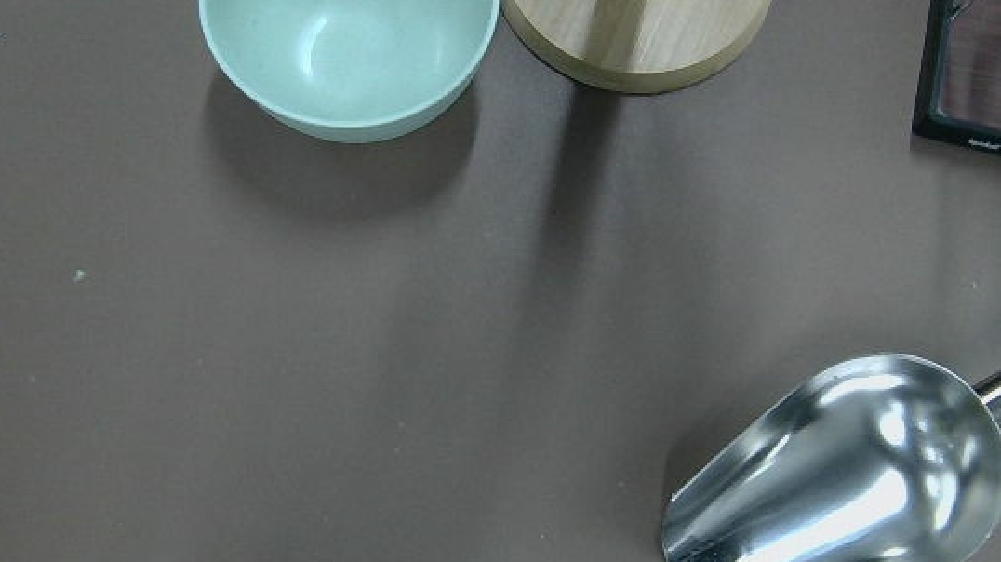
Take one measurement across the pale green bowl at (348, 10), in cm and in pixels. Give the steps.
Real span ≈ 13.0 cm
Edges: (201, 19), (495, 19)
Apparent span = 495 − 201 = 294 px
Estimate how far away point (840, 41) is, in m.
0.46
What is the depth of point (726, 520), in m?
0.38
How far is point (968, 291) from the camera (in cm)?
42.7
